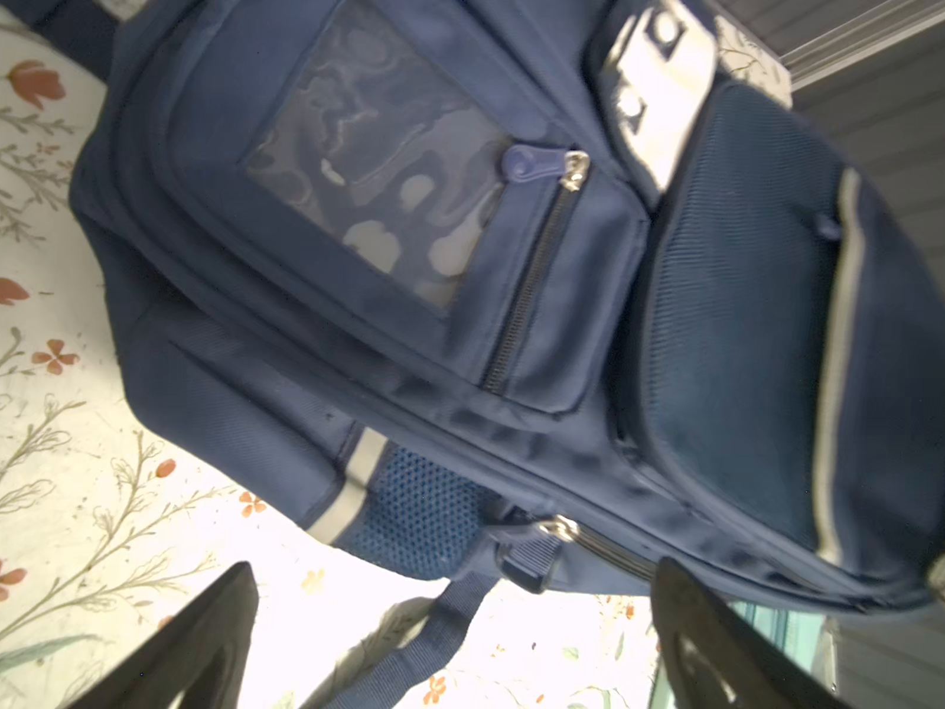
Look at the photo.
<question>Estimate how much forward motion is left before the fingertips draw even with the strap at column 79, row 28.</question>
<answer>133 mm</answer>
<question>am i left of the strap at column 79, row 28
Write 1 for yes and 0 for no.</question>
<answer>0</answer>
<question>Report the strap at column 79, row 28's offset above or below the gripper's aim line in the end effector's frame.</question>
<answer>125 mm up</answer>
